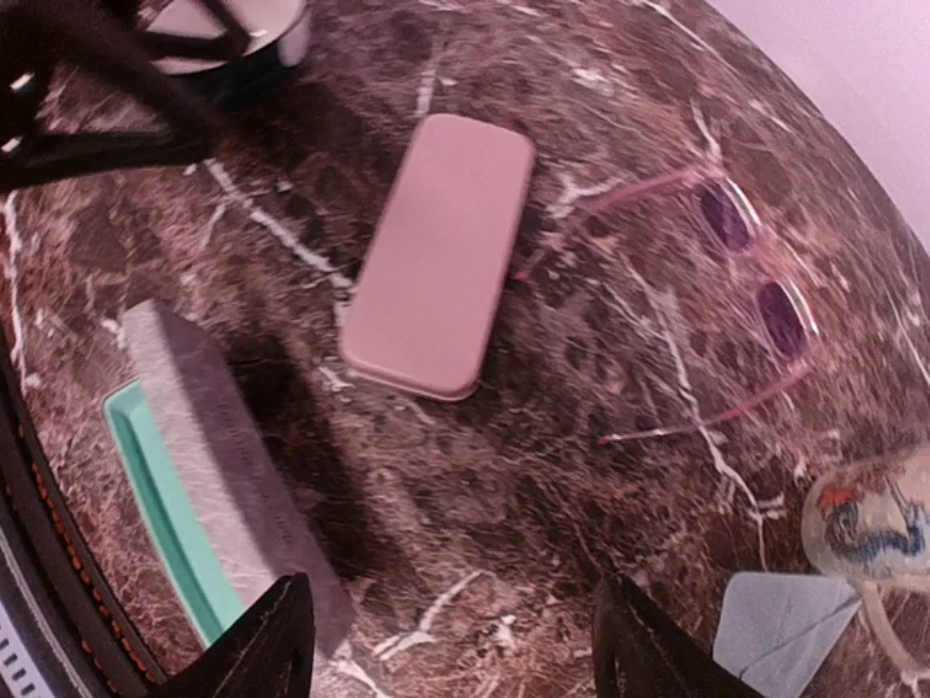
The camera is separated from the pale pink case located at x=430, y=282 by 24.5 cm.
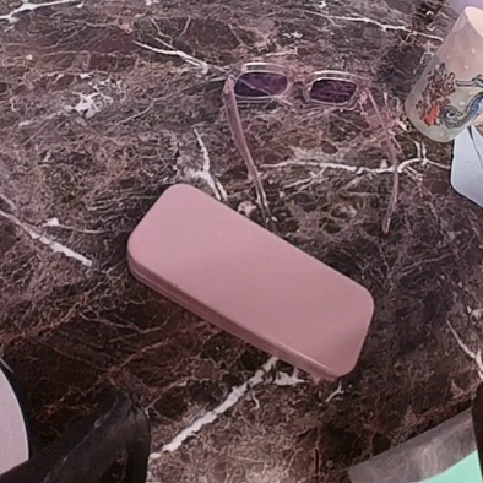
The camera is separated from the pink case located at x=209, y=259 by 25.2 cm.
